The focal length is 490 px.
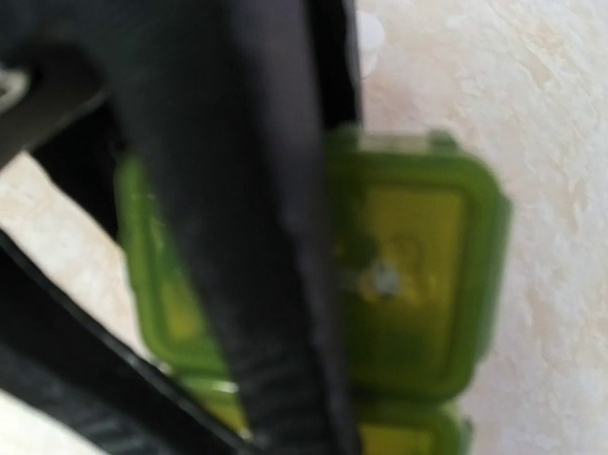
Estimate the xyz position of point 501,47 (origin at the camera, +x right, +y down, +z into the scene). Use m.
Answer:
(0.160, -0.145, 0.362)

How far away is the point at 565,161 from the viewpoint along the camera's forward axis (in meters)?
0.336

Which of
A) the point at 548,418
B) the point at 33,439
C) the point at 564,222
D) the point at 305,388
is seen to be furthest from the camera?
the point at 564,222

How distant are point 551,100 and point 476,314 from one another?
0.373 m

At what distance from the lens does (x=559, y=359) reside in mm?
278

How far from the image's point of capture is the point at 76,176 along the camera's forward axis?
0.246ft

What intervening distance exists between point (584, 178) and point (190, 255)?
376 millimetres

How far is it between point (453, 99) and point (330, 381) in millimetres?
322

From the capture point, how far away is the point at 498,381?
10.37 inches

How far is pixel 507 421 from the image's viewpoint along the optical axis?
256 mm

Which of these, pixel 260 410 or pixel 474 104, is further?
pixel 474 104

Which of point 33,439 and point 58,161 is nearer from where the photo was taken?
point 58,161

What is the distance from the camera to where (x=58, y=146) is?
7.4cm

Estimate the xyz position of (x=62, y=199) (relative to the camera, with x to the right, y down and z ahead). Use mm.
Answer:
(-128, -15, 240)

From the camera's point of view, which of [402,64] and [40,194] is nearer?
[40,194]

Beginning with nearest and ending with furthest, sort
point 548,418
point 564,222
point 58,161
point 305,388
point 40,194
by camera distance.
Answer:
point 305,388
point 58,161
point 40,194
point 548,418
point 564,222

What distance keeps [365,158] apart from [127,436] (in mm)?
39

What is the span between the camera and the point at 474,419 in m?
0.252

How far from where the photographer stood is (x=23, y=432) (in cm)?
19.9

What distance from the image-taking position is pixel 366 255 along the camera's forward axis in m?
0.047

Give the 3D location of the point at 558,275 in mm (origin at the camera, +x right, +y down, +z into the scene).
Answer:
(168, 32, 299)

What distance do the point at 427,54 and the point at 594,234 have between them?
0.178m

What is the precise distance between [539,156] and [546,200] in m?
0.035
